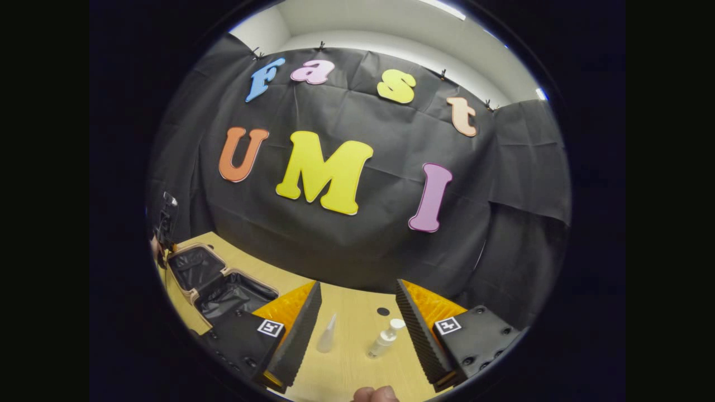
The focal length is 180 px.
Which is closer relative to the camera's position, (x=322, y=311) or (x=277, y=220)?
(x=322, y=311)

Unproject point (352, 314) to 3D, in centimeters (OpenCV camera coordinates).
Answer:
(-2.4, 47.5, 55.0)

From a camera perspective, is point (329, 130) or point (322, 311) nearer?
point (322, 311)

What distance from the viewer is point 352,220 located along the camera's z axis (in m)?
0.684

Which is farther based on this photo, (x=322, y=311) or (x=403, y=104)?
(x=403, y=104)

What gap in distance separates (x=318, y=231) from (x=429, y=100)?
34.16 inches

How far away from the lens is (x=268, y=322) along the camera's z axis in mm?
62

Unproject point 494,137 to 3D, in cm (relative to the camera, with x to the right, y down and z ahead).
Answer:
(81.6, -45.6, 75.4)

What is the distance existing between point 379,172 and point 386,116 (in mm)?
290

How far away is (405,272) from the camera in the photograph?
0.741 meters

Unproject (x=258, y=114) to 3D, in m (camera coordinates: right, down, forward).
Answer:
(-0.526, -0.534, 0.696)

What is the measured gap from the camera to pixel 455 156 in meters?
0.694

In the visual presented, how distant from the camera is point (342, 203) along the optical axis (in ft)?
2.211

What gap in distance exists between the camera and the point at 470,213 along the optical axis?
0.753m

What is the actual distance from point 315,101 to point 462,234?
994mm

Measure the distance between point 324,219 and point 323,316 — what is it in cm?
42.6

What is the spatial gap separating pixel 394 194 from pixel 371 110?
1.395 ft

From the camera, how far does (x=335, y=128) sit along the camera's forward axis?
657mm

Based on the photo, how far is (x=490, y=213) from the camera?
78.3 cm

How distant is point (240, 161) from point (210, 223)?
0.452m

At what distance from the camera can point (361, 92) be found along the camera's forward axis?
651 mm
